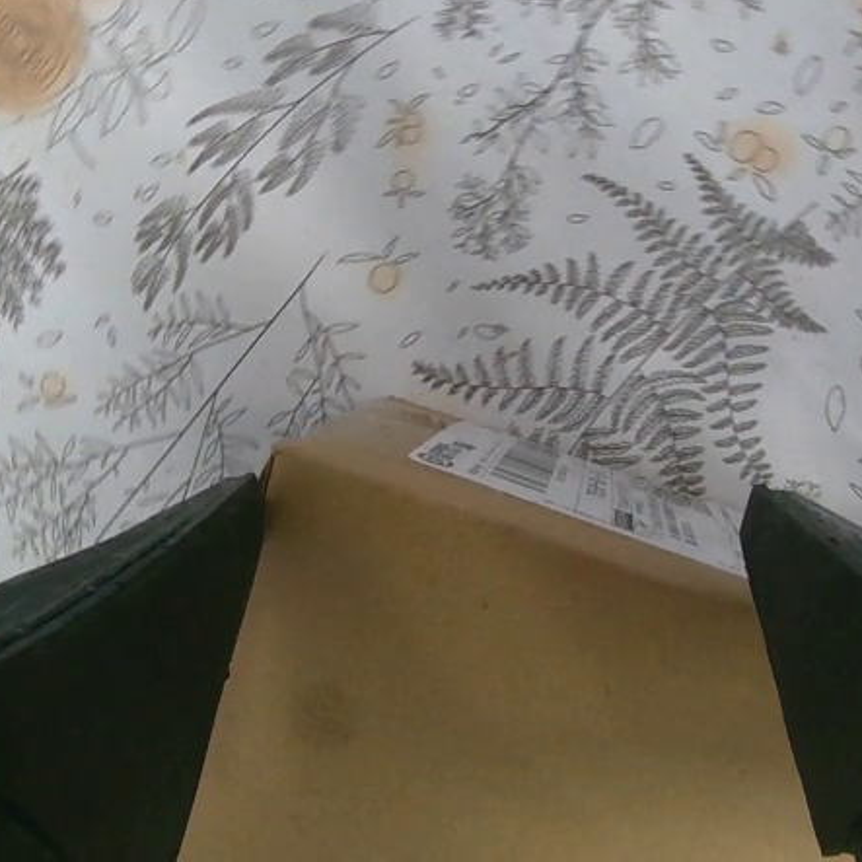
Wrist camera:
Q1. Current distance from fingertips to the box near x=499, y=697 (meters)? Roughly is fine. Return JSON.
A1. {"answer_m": 0.03}

